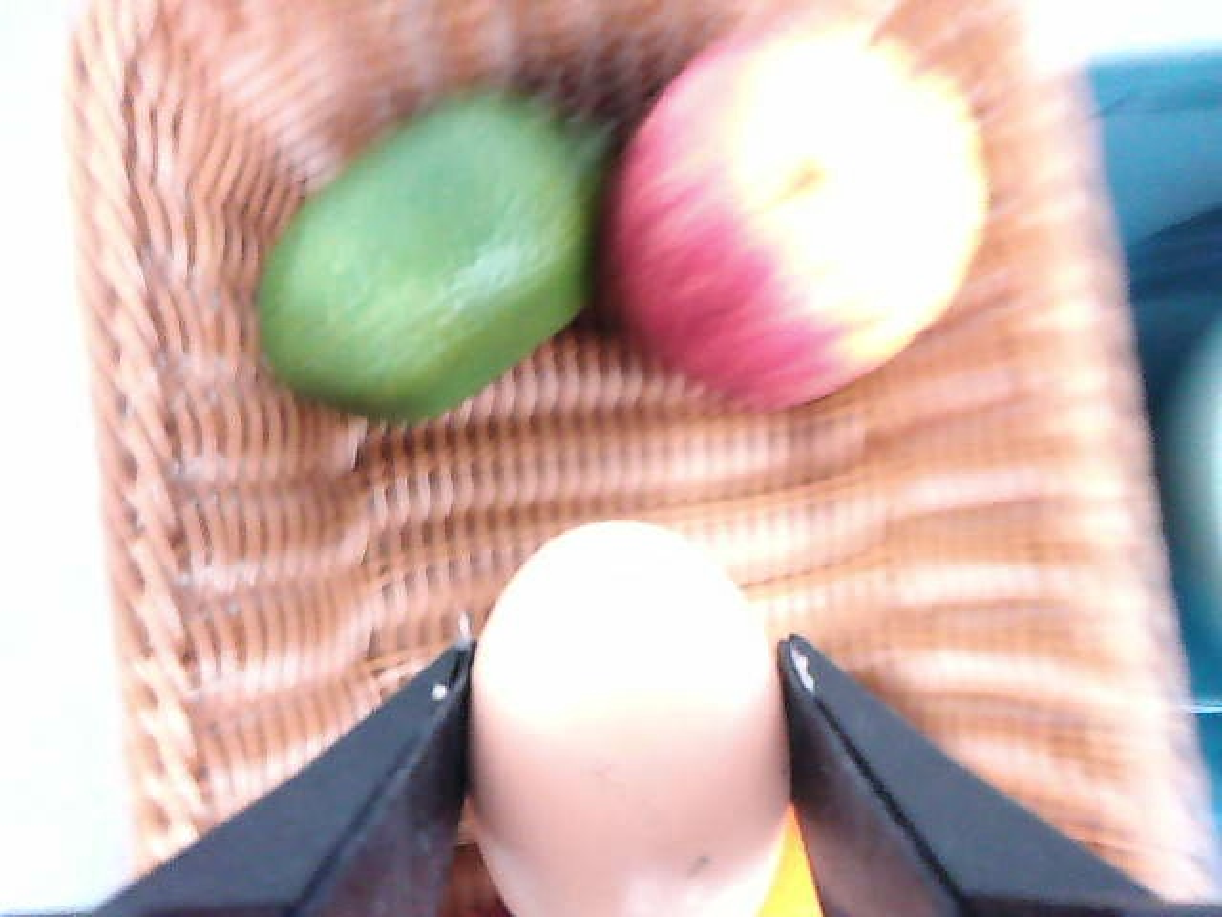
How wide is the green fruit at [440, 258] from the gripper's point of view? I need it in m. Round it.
0.05 metres.
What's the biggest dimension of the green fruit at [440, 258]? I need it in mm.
88 millimetres.
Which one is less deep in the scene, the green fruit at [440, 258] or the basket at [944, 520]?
The green fruit.
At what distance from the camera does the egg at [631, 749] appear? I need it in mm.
95 millimetres.
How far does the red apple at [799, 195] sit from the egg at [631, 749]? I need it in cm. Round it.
11 centimetres.
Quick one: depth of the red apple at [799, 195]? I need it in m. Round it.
0.16 metres.
